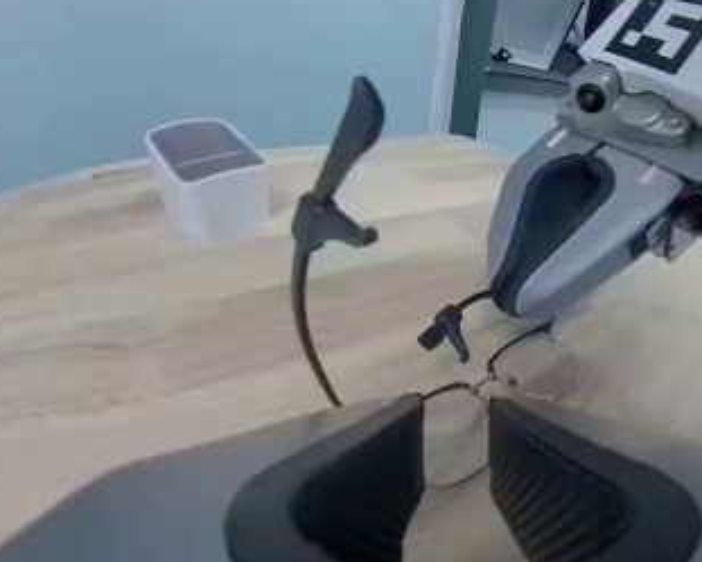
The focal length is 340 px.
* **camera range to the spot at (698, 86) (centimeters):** 8
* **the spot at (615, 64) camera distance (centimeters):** 11
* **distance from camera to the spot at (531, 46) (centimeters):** 132
